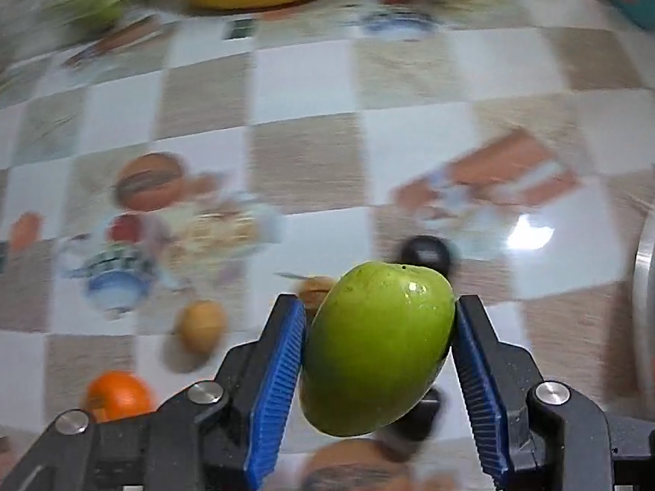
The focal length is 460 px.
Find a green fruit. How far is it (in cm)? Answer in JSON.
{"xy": [378, 346], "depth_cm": 10.0}
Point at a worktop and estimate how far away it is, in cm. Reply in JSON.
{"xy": [438, 77], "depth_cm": 27.8}
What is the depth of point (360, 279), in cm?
10.9
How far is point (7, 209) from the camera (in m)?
0.250
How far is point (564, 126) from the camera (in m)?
0.257
